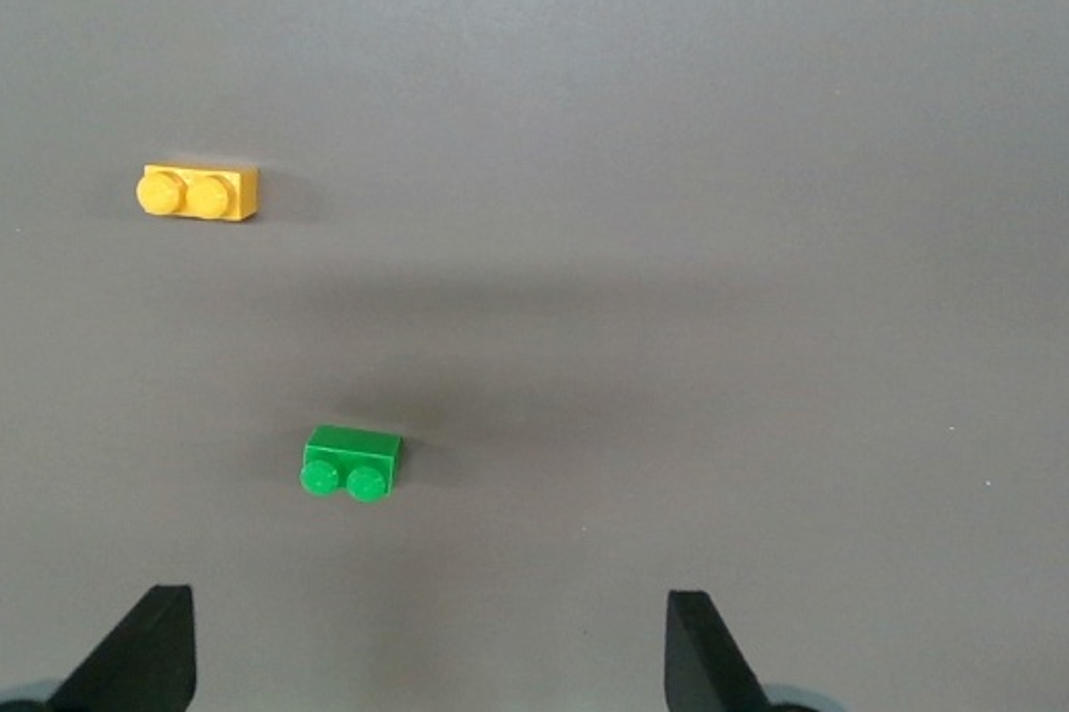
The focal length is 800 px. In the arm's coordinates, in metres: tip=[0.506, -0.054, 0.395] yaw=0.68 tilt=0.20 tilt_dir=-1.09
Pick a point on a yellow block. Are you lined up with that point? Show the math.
Yellow block: at (174, 190)
Spot straight below the gripper: (491, 233)
Offset right in the image ≈ -0.195 m
Offset up in the image ≈ 0.040 m
Image right, in the arm's axes = (cos(yaw), sin(yaw)) = (cos(0.68), sin(0.68)) = (0.778, 0.629)
Image up, in the arm's axes = (-sin(yaw), cos(yaw)) = (-0.629, 0.778)
Move = offset right × image right + offset up × image up = -0.195 × (0.778, 0.629) + 0.040 × (-0.629, 0.778) = (-0.177, -0.092) m
New position = tip + move = (0.506, -0.054) + (-0.177, -0.092) = (0.329, -0.146) m
Distance to move = √((-0.177)² + (-0.092)²) = 0.199 m
Lined up (within 0.02 m)? 0.199 ≥ 0.02, so no
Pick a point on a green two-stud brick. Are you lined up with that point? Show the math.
Green two-stud brick: at (358, 461)
Spot straight below the gripper: (491, 233)
Offset right in the image ≈ -0.093 m
Offset up in the image ≈ -0.146 m
Image right, in the arm's axes = (cos(yaw), sin(yaw)) = (cos(0.68), sin(0.68)) = (0.778, 0.629)
Image up, in the arm's axes = (-sin(yaw), cos(yaw)) = (-0.629, 0.778)
Move = offset right × image right + offset up × image up = -0.093 × (0.778, 0.629) + (-0.146) × (-0.629, 0.778) = (0.019, -0.172) m
New position = tip + move = (0.506, -0.054) + (0.019, -0.172) = (0.525, -0.226) m
Distance to move = √(0.019² + (-0.172)²) = 0.173 m
Lined up (within 0.02 m)? 0.173 ≥ 0.02, so no
